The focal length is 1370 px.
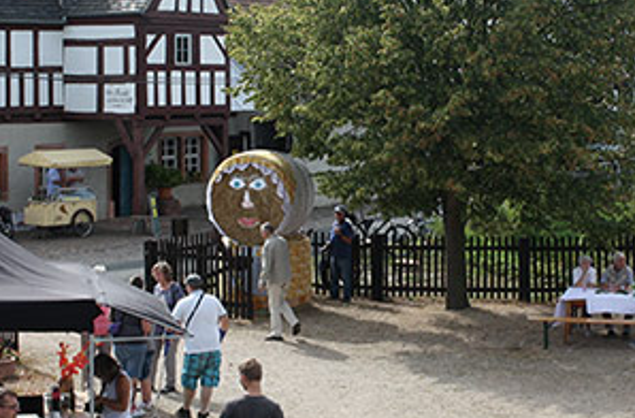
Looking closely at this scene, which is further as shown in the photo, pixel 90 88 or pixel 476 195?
pixel 90 88

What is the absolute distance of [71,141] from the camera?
38282 millimetres

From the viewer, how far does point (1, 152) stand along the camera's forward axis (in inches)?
1416

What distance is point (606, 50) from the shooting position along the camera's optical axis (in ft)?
66.4

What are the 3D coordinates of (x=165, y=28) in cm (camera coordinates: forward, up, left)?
(3745, 490, 414)

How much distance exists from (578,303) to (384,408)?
495 centimetres

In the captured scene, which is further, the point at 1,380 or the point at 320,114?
the point at 320,114

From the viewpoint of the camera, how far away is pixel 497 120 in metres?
20.3

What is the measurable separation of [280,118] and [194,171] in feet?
67.3

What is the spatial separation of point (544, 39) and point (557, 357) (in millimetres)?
4712

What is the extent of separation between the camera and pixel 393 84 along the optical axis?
67.0ft

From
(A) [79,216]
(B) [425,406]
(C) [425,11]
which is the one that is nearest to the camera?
(B) [425,406]

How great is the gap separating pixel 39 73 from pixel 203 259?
16766 mm

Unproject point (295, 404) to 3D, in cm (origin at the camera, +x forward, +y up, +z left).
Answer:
(1635, -232, 26)

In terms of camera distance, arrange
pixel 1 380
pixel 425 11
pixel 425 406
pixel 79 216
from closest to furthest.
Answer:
pixel 1 380
pixel 425 406
pixel 425 11
pixel 79 216

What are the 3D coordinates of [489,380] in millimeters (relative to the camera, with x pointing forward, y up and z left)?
(17767, -2225, -2225)

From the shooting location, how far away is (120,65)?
3717 centimetres

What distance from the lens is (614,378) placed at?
58.3 ft

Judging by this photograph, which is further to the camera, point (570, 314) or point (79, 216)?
point (79, 216)

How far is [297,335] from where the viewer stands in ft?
67.3

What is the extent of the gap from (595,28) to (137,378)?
9.00 metres

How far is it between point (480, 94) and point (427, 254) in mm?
4589

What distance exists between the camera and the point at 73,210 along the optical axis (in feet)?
113
